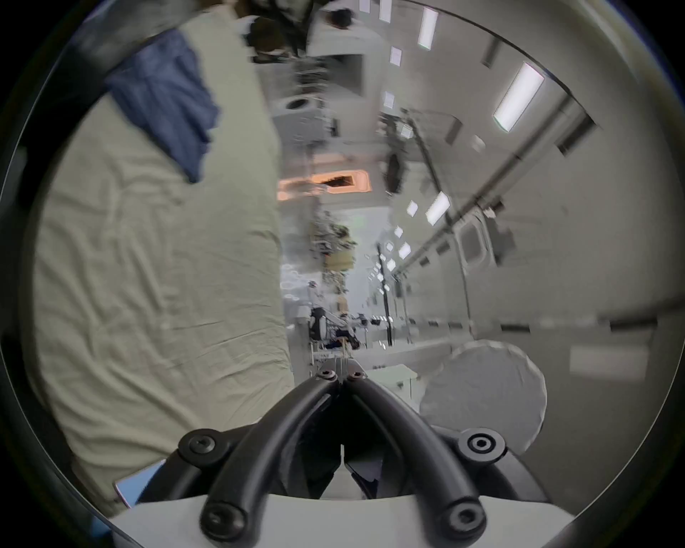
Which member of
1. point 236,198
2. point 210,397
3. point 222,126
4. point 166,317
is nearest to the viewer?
point 166,317

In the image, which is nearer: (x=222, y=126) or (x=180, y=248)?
(x=180, y=248)

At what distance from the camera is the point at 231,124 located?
48.3cm

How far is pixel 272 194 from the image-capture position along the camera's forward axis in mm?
952

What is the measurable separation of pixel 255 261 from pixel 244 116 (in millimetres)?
589

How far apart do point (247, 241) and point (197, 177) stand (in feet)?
1.097

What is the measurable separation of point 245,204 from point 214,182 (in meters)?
0.200

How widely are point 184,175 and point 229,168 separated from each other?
22.9 cm

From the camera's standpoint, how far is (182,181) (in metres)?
0.328

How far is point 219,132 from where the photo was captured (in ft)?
1.412

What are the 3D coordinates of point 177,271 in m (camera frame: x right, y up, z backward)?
(-0.352, 0.006, -0.337)

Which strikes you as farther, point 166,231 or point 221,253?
point 221,253

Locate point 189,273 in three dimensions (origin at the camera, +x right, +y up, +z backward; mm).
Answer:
(-352, 1, -379)

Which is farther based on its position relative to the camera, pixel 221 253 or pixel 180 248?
pixel 221 253

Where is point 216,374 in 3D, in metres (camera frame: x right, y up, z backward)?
(-0.345, -0.274, -0.438)

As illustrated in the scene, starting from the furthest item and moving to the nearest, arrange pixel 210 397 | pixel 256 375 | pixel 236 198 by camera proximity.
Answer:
pixel 256 375
pixel 236 198
pixel 210 397

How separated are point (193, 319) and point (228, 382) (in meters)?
0.245

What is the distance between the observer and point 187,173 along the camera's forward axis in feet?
1.113

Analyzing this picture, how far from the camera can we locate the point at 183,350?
33.5 cm

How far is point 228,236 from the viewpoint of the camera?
1.819 ft

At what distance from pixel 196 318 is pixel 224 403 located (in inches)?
10.79

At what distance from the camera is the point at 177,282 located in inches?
13.33

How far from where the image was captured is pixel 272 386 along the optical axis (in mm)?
828
